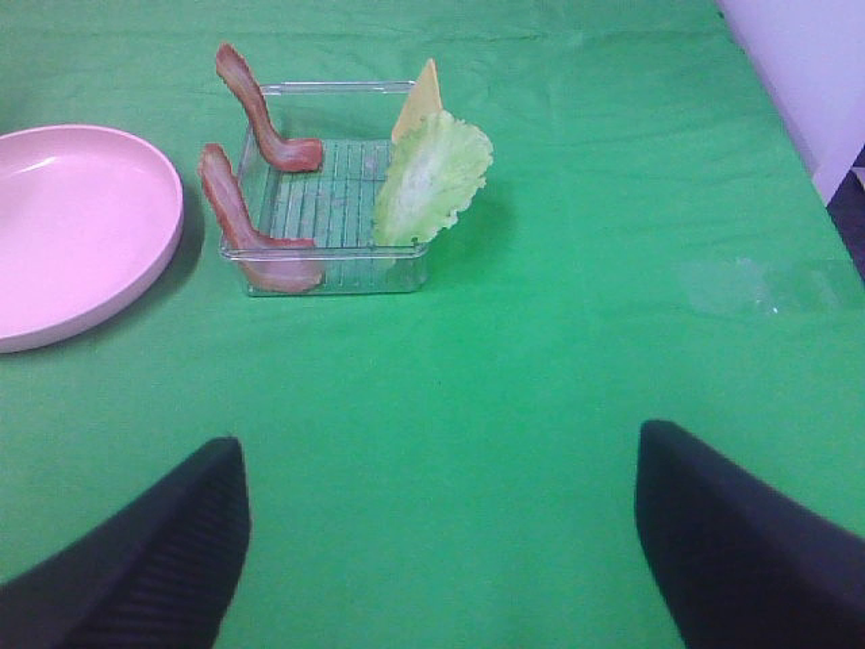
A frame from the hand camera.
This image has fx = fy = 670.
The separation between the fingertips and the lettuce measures 14 in.
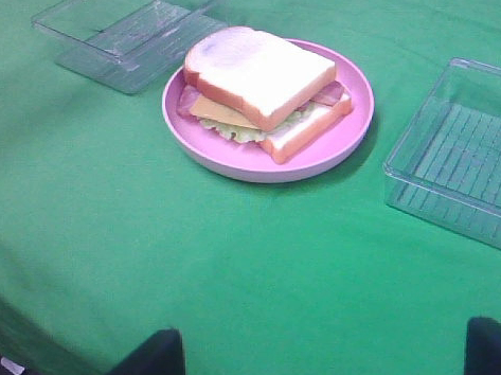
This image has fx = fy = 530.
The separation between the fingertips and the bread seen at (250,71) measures 17 in.
